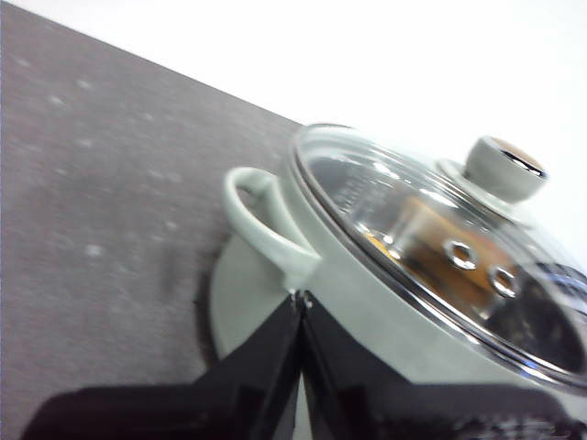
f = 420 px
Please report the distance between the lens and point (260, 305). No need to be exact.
22 cm.
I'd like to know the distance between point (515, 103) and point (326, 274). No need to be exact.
86 cm.
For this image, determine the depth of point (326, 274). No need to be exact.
19 cm.
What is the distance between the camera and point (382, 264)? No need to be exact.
18 cm.
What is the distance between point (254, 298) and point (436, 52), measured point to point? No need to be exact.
71 cm.
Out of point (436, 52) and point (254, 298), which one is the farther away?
Point (436, 52).
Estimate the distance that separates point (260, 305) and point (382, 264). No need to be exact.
7 cm.
